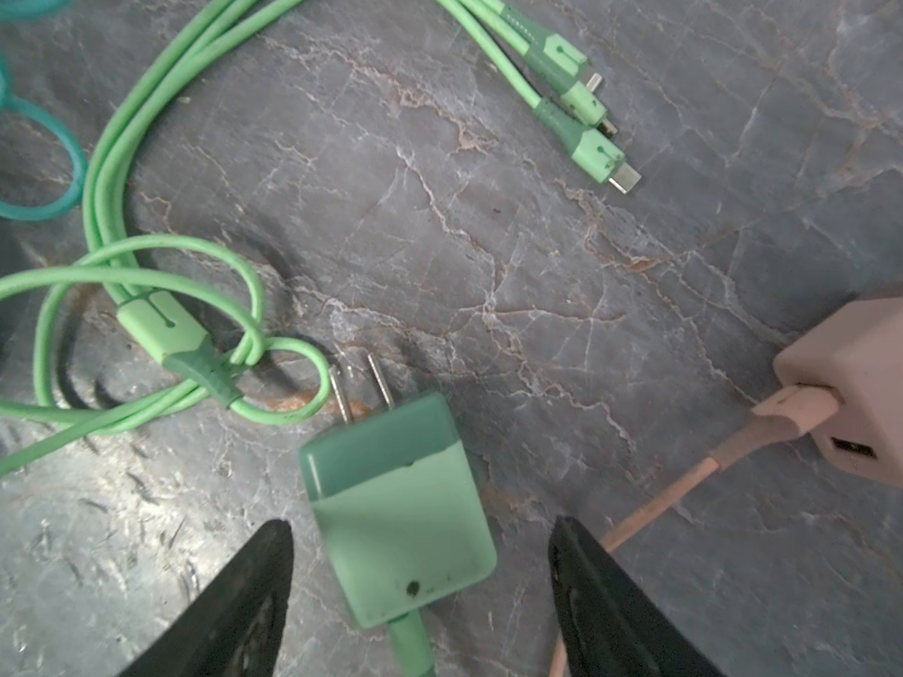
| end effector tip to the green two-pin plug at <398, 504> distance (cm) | 1 |
